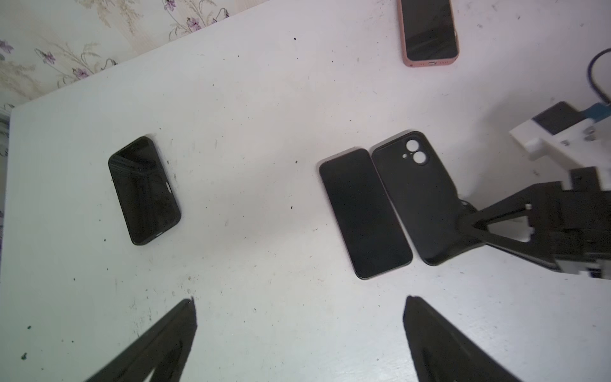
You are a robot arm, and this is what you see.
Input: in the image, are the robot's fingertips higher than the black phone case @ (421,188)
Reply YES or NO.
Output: NO
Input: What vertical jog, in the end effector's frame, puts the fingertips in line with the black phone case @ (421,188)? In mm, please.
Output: 35 down
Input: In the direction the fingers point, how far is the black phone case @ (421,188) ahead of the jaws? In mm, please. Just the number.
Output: 180
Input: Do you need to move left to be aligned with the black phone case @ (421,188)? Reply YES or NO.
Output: NO
